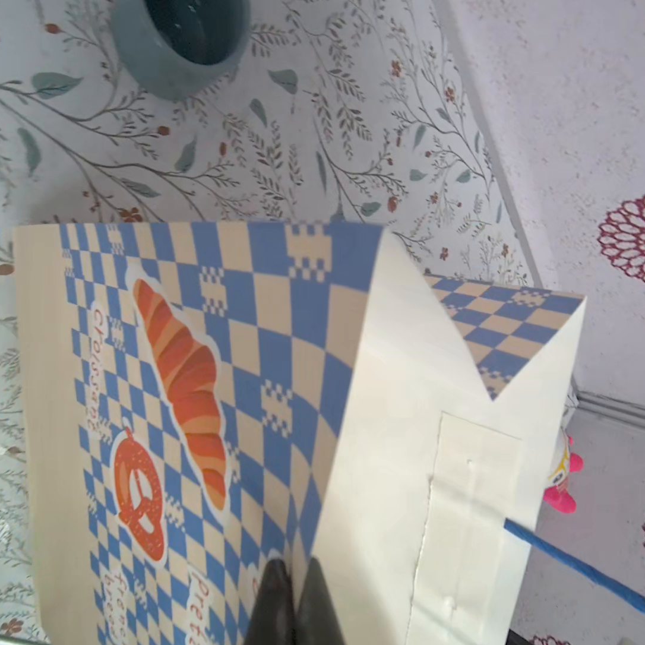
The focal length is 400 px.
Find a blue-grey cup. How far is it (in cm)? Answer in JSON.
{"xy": [173, 63], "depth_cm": 24.9}
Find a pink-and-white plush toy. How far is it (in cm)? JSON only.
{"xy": [569, 464], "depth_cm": 71.7}
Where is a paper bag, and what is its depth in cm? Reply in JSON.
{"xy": [288, 399], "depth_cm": 8.6}
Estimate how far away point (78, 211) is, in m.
0.30
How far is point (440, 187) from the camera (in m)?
0.50
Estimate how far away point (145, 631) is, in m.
0.17
